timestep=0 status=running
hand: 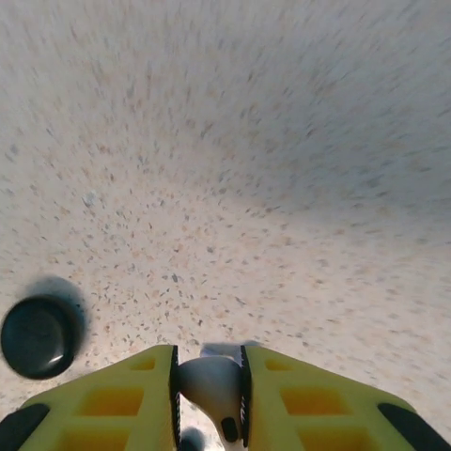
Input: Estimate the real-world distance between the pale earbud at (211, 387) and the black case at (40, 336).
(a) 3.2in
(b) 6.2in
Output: (b)
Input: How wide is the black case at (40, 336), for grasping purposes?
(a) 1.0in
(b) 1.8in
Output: (b)
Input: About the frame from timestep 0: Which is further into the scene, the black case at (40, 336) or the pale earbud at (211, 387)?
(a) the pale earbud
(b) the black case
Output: (b)
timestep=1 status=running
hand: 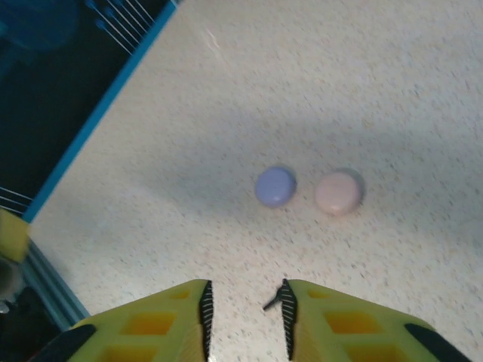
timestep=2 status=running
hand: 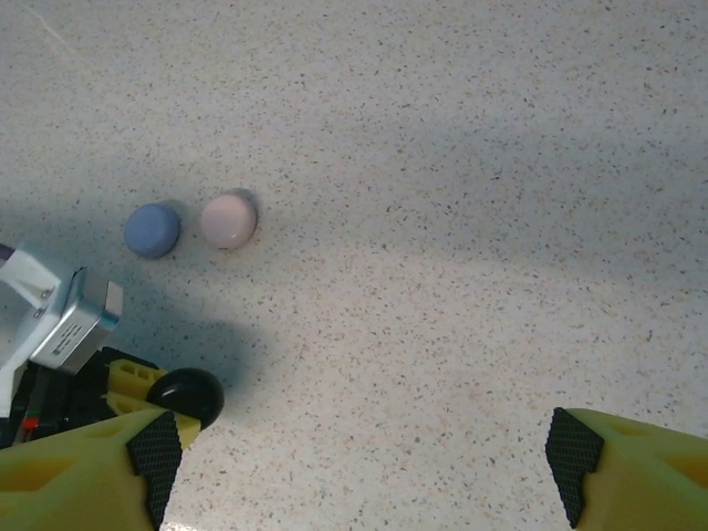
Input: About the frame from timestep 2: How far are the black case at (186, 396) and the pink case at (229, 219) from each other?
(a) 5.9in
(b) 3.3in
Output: (a)
